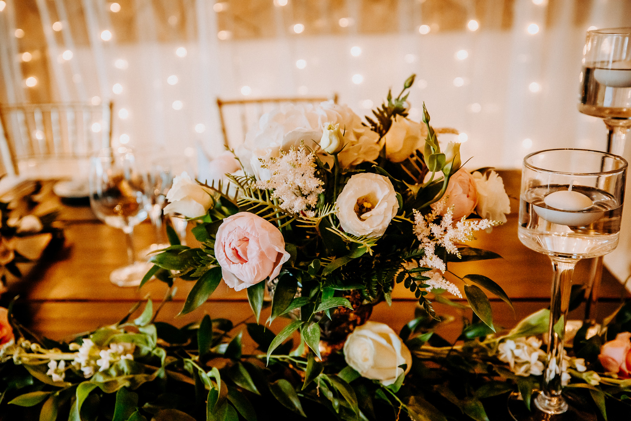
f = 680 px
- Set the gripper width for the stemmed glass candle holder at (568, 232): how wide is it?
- 0.091 m.
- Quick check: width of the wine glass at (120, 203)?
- 0.084 m.
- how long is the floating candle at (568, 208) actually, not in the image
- 0.061 m.
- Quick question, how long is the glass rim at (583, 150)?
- 0.096 m.
